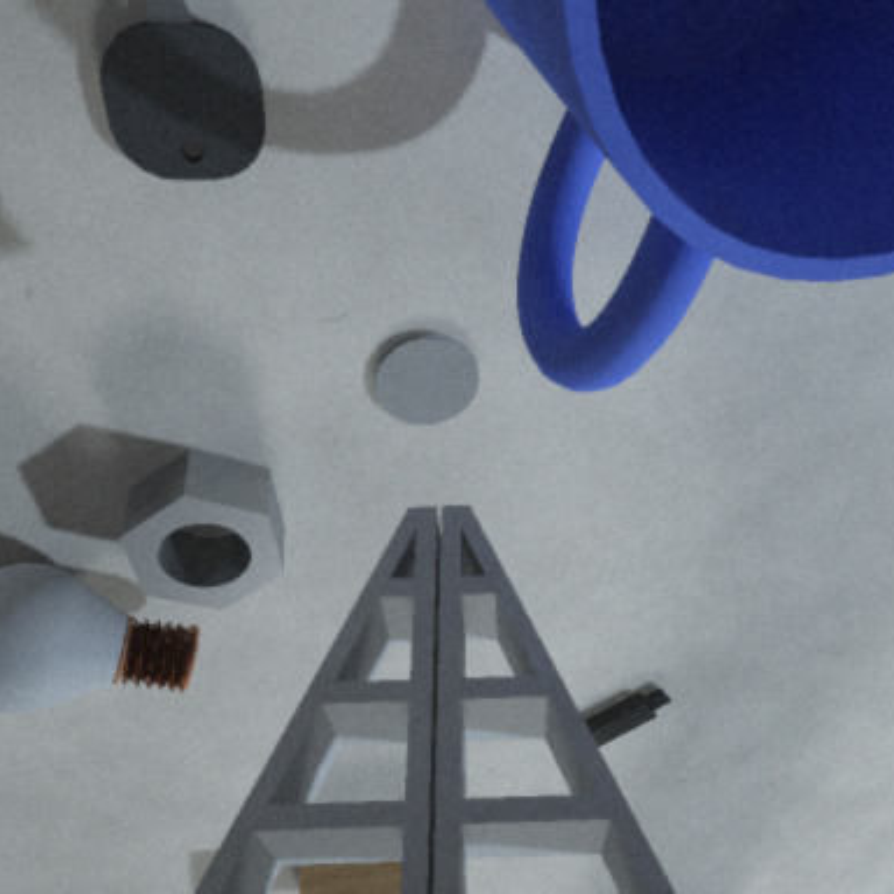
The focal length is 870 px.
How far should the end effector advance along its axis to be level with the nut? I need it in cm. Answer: I'd say 3.2 cm.
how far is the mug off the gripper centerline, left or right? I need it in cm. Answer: Should be 5.5 cm to the right.
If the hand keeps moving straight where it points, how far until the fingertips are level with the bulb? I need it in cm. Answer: Roughly 0.8 cm.
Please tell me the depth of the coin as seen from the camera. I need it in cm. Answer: Depth: 19.8 cm.
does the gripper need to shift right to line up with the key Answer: No.
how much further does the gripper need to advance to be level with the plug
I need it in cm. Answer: About 3.0 cm along the axis.
